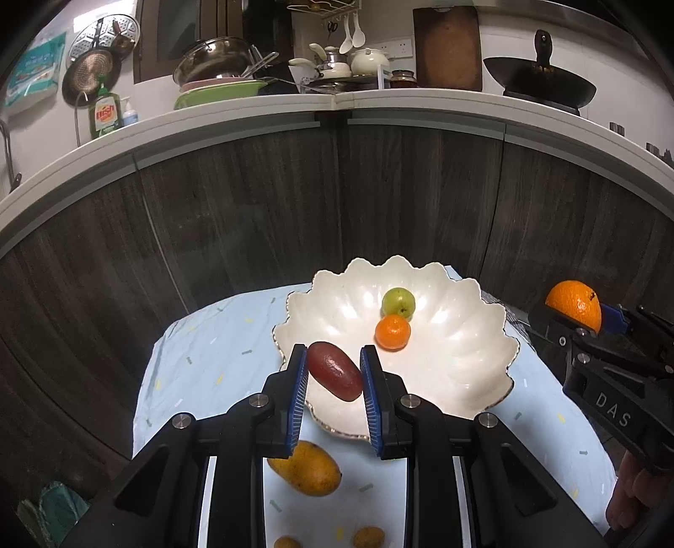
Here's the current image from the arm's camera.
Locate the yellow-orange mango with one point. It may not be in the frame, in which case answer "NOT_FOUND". x=306, y=468
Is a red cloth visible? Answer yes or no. No
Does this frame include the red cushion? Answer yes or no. No
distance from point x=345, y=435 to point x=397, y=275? 0.258 m
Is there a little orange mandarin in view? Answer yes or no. Yes
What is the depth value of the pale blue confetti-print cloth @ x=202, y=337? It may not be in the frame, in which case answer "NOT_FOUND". 0.357 m
